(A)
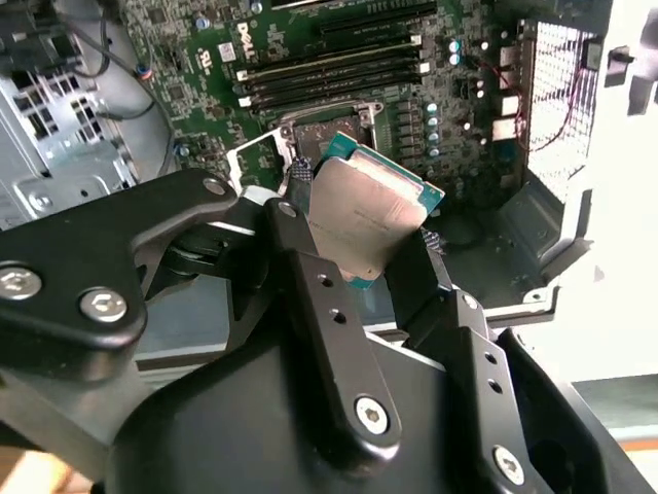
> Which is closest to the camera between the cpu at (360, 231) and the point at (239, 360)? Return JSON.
{"value": "point at (239, 360)"}
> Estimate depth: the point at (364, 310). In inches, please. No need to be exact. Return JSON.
{"value_in": 13}
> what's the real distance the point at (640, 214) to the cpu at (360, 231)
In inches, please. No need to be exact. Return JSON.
{"value_in": 17}
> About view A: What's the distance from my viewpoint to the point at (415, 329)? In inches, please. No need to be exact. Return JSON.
{"value_in": 5}
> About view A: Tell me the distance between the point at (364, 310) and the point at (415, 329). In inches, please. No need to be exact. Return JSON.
{"value_in": 8}
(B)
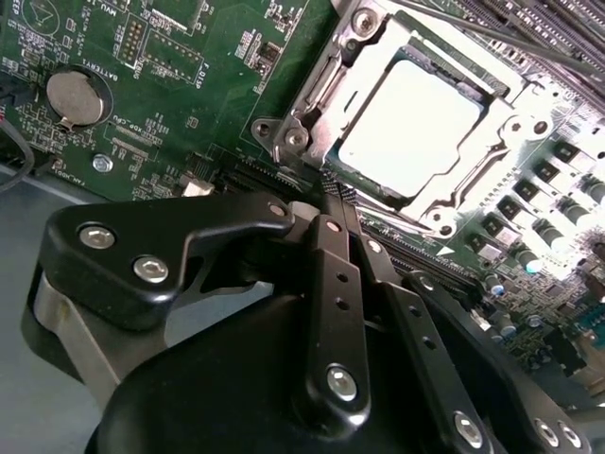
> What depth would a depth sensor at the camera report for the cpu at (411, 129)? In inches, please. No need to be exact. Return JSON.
{"value_in": 6}
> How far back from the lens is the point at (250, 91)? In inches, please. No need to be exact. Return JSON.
{"value_in": 6}
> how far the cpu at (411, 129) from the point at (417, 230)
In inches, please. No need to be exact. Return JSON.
{"value_in": 2}
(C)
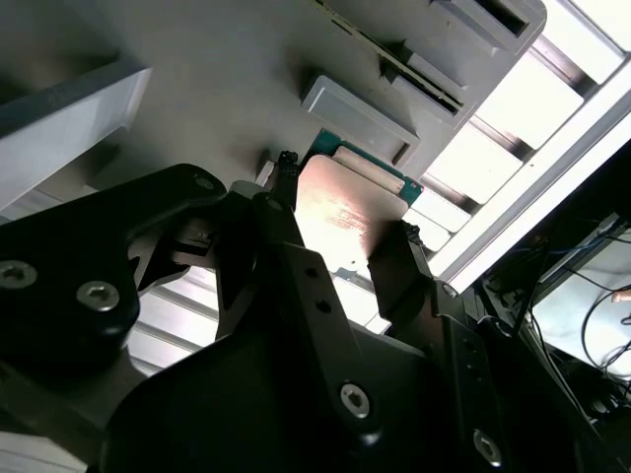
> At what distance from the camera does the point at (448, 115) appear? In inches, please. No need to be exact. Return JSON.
{"value_in": 7}
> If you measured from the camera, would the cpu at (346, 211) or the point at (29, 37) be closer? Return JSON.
{"value": "cpu at (346, 211)"}
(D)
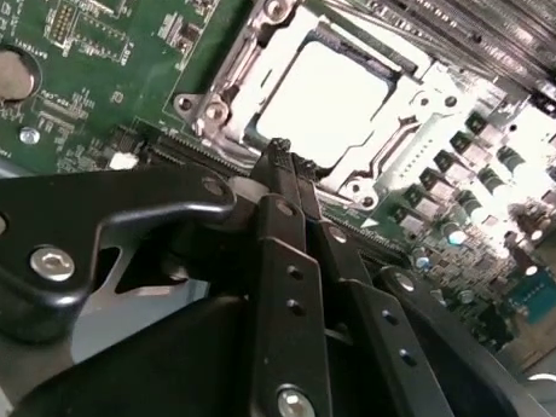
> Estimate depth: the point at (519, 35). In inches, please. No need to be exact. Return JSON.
{"value_in": 7}
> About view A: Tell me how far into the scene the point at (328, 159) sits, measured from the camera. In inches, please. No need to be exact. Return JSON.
{"value_in": 5}
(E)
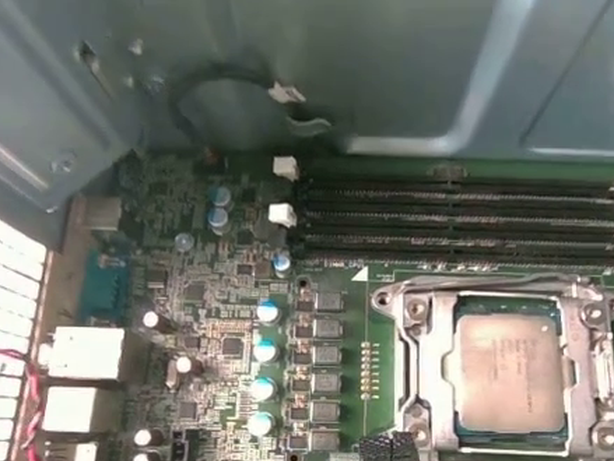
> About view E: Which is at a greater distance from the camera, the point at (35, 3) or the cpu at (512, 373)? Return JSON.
{"value": "cpu at (512, 373)"}
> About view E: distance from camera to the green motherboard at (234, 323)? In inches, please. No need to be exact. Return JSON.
{"value_in": 9}
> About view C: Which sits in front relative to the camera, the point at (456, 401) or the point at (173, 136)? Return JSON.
{"value": "point at (456, 401)"}
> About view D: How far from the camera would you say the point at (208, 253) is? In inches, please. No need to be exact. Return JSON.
{"value_in": 4}
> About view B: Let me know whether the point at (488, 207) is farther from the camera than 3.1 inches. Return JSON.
{"value": true}
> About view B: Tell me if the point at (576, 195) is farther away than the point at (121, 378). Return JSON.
{"value": true}
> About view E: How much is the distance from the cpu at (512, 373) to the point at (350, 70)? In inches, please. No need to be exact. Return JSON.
{"value_in": 5}
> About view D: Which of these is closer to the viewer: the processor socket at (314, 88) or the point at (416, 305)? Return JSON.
{"value": "point at (416, 305)"}
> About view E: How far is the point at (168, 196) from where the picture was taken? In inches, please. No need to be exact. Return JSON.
{"value_in": 9}
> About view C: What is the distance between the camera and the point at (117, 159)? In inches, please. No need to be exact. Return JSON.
{"value_in": 8}
